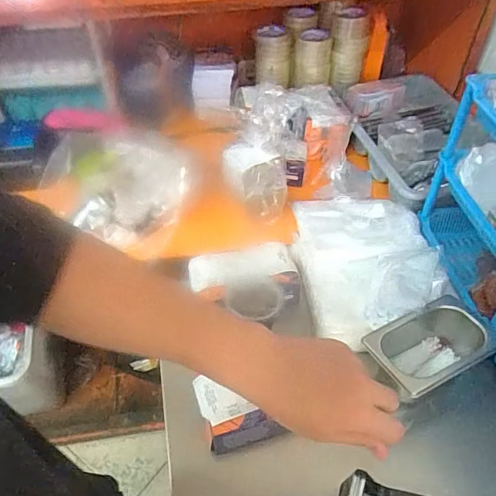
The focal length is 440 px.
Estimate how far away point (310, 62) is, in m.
1.123
